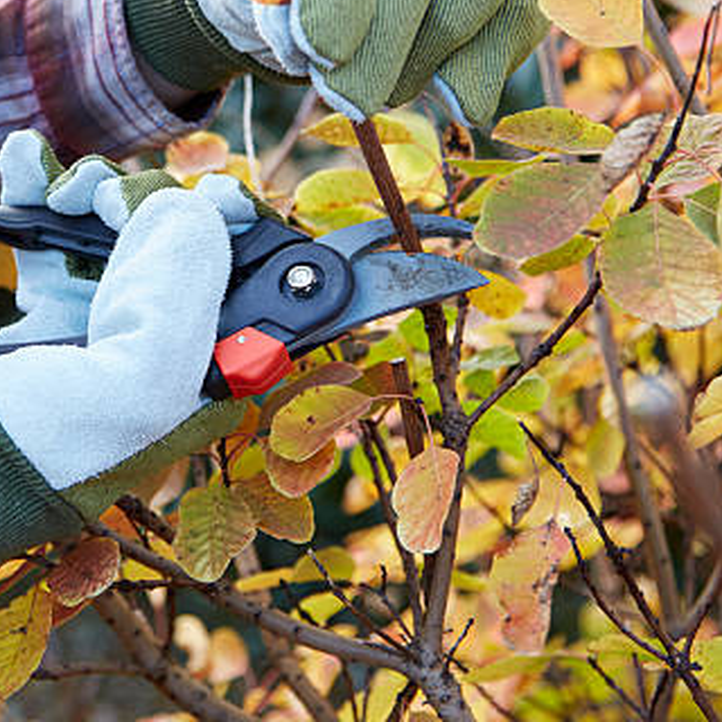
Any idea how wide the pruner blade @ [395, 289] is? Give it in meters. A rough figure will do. 0.02
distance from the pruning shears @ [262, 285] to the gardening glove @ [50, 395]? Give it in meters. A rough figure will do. 0.09
